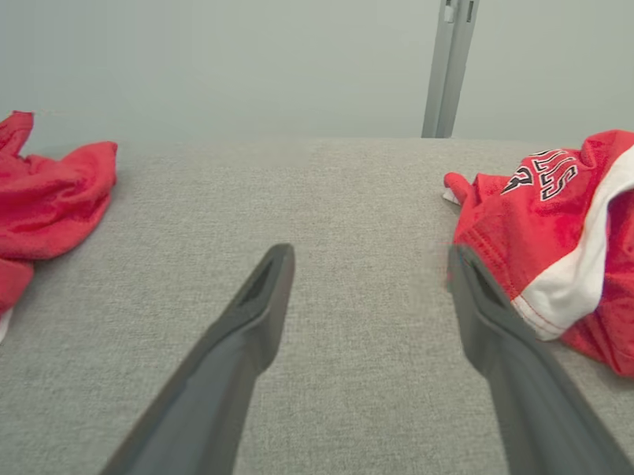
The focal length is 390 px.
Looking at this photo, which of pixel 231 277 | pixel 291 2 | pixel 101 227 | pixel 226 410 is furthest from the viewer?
pixel 291 2

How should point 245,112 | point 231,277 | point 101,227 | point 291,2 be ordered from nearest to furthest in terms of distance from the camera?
point 231,277
point 101,227
point 291,2
point 245,112

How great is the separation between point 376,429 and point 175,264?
15.9 cm

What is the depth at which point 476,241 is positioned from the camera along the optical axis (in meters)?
0.222

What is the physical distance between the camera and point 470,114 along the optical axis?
2.398 feet

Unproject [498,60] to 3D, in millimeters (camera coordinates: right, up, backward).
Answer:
(334, 328, -674)

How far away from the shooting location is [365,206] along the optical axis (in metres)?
0.306

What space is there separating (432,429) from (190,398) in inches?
5.51

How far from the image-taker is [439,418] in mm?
174

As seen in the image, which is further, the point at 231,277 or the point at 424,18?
the point at 424,18

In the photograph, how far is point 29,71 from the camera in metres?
0.641

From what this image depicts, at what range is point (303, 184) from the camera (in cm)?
33.7

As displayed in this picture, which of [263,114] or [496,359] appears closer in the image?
[496,359]

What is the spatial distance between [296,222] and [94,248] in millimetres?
135

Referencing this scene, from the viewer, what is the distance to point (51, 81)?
2.140 ft

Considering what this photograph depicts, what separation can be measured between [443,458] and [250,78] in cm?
64.8

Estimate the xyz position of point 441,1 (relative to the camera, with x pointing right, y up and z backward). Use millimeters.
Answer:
(205, 392, -612)

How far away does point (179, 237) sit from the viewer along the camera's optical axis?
10.86 inches

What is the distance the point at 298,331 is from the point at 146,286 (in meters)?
0.097

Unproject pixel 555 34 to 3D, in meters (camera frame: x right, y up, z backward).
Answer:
(0.434, 0.372, -0.652)

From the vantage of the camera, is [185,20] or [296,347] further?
[185,20]

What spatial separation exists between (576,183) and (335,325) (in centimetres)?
15.9

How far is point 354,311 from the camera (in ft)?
0.730
